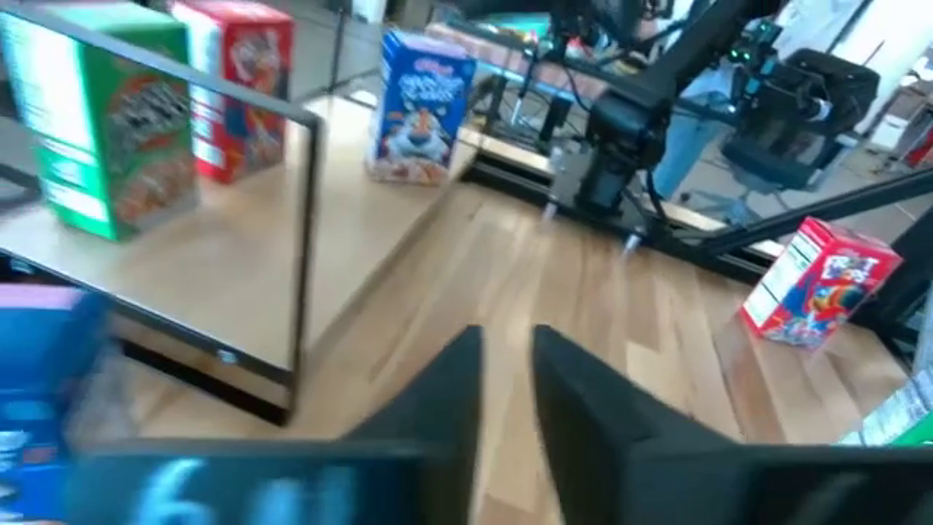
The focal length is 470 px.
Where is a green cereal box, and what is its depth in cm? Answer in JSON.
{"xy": [105, 110], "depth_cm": 24.3}
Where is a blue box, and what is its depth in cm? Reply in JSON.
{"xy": [53, 315], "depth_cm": 14.3}
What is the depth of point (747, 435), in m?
0.36
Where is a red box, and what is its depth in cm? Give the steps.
Position in the image: (834, 264)
Endpoints: (778, 340), (859, 233)
Span in the image = √((859 - 778)² + (340 - 233)²) = 134 px
Actual span ≈ 12.4 cm
Depth = focal length × actual span / span in the image = 470 × 12.4 / 134 = 43.5 cm
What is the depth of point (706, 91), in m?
1.62
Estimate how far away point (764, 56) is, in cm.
138.8
